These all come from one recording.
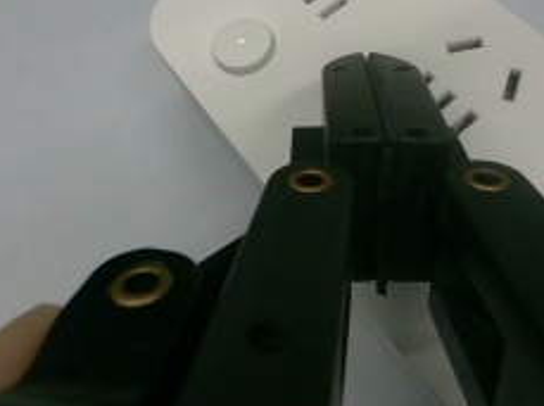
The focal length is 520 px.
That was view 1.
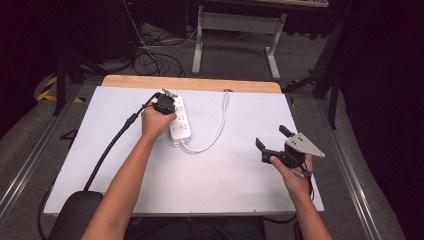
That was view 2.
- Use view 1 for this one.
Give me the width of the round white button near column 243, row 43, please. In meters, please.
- 0.016 metres.
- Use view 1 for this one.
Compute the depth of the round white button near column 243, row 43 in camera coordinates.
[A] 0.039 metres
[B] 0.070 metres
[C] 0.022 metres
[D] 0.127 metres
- D
